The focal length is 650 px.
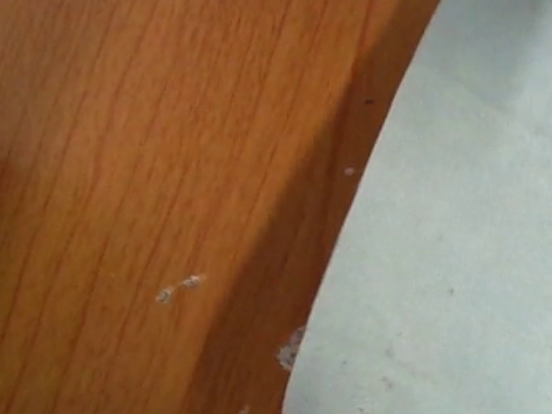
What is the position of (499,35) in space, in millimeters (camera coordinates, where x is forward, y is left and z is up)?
(137, -47, 36)

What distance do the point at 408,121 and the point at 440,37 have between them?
20 mm

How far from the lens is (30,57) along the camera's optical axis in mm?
143

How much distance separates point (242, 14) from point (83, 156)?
4.5cm

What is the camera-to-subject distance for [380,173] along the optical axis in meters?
0.132

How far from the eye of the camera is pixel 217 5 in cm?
14.3

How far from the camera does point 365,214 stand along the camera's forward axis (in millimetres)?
130

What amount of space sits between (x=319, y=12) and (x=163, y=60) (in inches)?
1.36

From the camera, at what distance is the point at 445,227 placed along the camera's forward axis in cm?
13.0

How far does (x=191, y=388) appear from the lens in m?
0.126

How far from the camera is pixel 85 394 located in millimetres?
126

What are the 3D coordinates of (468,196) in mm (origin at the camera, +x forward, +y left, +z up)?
(131, -39, 2)

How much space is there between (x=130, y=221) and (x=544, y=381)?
8.9 centimetres

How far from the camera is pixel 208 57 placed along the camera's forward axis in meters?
0.141

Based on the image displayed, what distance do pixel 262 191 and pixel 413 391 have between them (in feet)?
0.164

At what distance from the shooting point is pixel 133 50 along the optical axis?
0.466 feet

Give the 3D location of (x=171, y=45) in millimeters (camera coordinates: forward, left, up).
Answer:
(142, 22, 34)
